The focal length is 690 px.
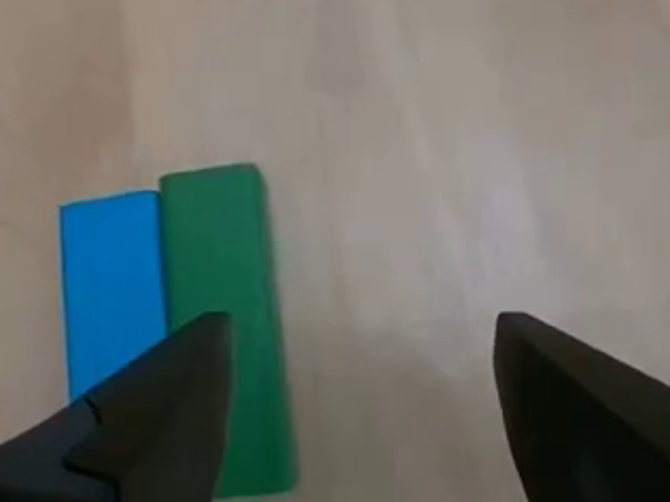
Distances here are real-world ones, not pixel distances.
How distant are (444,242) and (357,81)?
0.154ft

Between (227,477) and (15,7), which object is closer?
(227,477)

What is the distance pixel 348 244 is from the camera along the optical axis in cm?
16.9

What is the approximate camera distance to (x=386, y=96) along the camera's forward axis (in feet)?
0.572

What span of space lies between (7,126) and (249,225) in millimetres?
78

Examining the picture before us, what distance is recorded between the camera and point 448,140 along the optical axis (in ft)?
0.562

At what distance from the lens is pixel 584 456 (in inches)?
3.19

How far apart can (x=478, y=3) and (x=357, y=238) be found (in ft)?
0.226

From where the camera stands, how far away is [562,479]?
0.086 metres

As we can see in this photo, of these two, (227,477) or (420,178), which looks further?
(420,178)

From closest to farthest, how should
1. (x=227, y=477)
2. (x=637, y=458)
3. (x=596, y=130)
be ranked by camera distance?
(x=637, y=458), (x=227, y=477), (x=596, y=130)

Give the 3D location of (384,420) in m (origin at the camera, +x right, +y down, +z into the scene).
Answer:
(0.011, 0.039, 0.162)

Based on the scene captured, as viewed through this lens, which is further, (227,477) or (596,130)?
(596,130)

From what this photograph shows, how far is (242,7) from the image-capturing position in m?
0.181

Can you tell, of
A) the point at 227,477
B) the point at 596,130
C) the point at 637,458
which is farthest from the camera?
the point at 596,130

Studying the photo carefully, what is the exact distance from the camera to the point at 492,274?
16.5 centimetres

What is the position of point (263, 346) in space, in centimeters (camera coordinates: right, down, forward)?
(-1.6, 2.1, 15.2)

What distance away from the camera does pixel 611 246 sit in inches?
6.47

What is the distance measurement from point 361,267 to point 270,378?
36 mm

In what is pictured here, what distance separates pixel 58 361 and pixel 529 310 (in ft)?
0.377

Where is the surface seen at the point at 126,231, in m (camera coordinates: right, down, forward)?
(-0.049, -0.004, 0.158)

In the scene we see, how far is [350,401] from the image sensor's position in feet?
0.534

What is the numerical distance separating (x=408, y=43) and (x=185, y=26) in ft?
0.197
